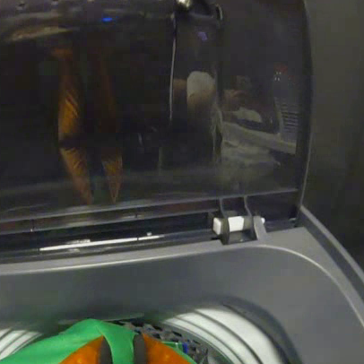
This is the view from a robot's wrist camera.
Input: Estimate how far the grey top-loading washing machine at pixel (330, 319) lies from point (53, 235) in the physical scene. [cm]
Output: 22.0 cm
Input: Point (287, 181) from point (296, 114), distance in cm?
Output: 6.9 cm
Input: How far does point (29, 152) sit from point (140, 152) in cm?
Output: 8.1 cm
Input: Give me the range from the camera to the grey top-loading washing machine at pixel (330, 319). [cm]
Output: 16.8 cm
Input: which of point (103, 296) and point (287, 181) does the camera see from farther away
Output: point (287, 181)
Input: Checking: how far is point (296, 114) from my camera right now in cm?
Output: 23.0 cm
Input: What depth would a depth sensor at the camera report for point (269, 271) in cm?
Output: 21.7 cm
